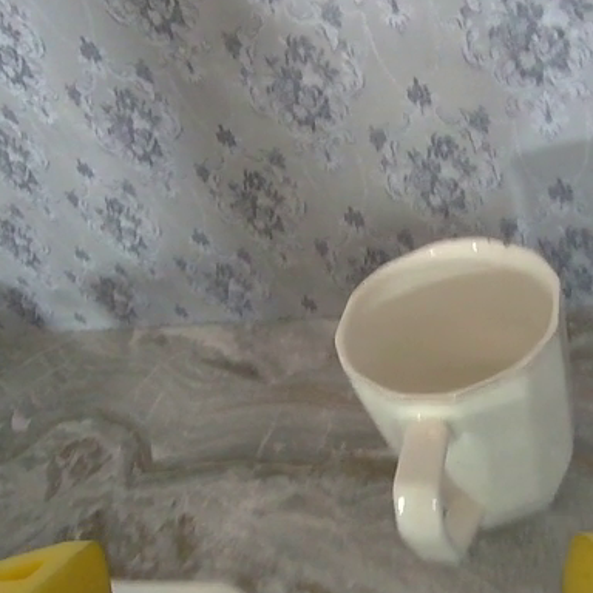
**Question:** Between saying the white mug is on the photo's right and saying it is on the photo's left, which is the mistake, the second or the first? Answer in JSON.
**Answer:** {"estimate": "the second"}

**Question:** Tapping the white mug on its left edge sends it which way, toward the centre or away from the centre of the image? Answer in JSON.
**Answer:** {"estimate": "away from the centre"}

